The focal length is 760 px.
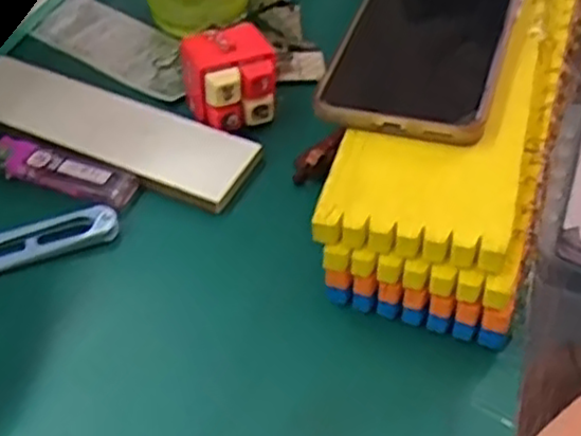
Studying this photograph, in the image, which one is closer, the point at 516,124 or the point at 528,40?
the point at 516,124

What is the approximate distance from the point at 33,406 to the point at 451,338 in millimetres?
181

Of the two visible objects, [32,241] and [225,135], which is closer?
[32,241]

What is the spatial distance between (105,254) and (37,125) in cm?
9.3

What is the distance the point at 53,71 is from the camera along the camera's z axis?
0.441 m

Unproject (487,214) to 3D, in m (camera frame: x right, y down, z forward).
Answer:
(0.081, -0.002, 0.317)

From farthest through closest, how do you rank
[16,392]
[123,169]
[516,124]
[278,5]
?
1. [278,5]
2. [123,169]
3. [516,124]
4. [16,392]

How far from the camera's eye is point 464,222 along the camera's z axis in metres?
0.316

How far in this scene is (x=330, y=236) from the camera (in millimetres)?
323

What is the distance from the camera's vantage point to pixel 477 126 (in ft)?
1.137

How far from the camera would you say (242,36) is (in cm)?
40.5

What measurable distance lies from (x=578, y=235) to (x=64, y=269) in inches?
20.94

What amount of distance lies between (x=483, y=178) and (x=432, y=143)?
0.031 meters

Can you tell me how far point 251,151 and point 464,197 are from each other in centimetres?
12.4

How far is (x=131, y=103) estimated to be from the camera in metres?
0.428

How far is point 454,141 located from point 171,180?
14.1 centimetres

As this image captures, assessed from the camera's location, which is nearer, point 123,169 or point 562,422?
point 562,422

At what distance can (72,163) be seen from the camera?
389mm

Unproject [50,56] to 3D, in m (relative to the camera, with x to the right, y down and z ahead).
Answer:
(-0.144, -0.097, 0.458)

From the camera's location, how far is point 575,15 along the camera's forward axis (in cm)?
45.1

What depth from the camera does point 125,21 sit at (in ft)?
1.626

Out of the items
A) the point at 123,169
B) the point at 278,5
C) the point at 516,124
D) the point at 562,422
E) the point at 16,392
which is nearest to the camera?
the point at 562,422

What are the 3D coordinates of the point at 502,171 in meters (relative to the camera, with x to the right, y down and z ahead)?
(0.092, -0.020, 0.333)
